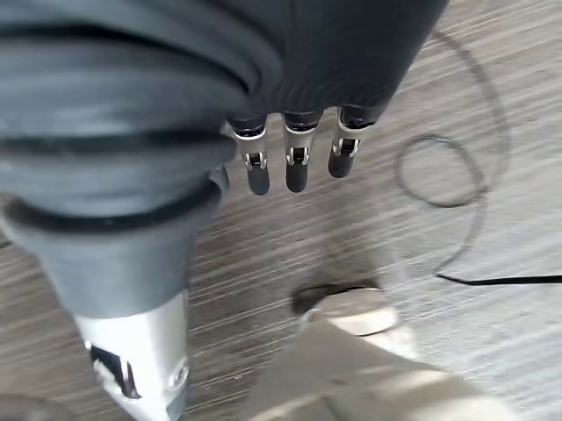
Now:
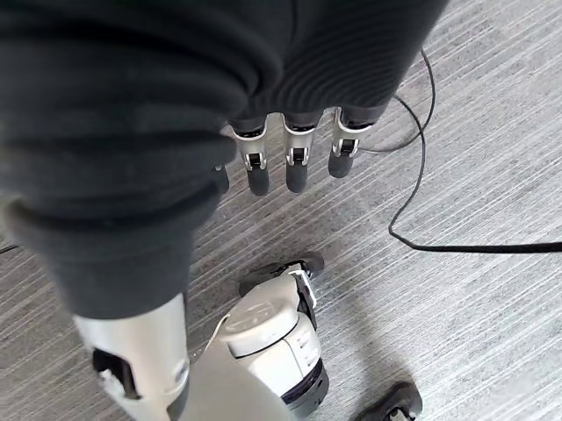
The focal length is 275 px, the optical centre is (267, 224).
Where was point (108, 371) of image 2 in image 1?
on the gripper
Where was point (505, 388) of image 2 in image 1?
out of view
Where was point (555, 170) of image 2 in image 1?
out of view
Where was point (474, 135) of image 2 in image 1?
[524, 215]
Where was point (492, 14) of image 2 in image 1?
out of view
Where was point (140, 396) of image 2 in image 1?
on the gripper
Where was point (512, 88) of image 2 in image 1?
out of view
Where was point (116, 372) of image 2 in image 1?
on the gripper
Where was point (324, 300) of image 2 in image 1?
hidden
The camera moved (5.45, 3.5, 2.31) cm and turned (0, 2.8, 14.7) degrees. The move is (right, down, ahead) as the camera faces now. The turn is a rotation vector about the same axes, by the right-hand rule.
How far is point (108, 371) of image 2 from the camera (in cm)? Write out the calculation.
Match in image 1: it moves with the camera, so can't triangulate
Depth ≈ 6.4 cm
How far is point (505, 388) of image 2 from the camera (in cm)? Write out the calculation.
Match in image 1: out of view, so can't triangulate
Depth ≈ 59.7 cm
